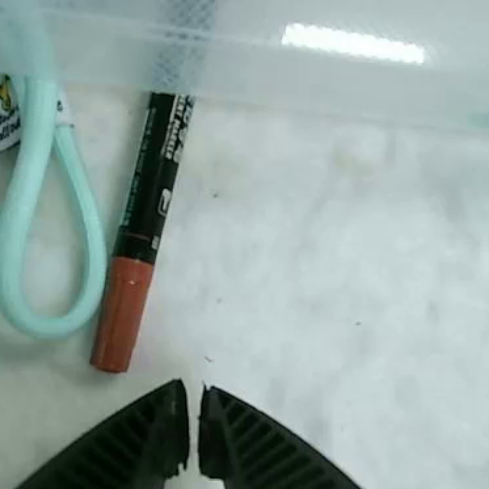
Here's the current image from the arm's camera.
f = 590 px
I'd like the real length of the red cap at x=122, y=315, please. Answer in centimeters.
around 2.9 cm
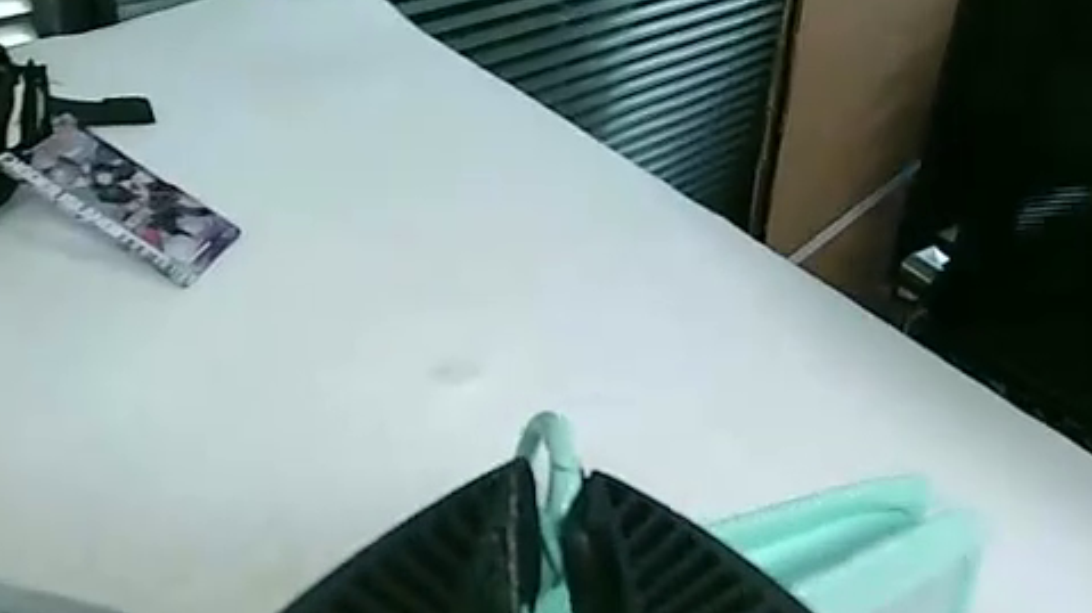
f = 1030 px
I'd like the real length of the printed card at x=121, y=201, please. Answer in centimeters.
around 10.3 cm
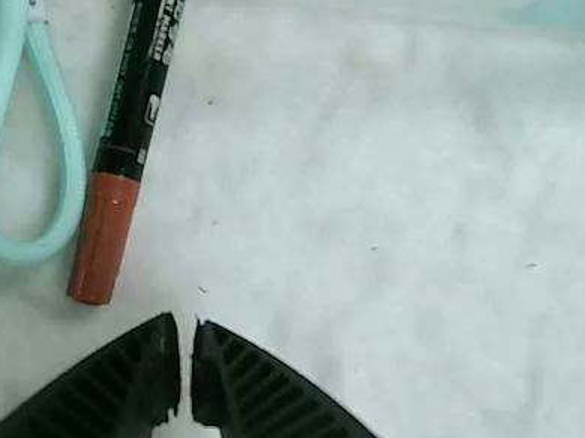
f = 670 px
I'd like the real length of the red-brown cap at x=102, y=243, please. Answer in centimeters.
around 2.9 cm
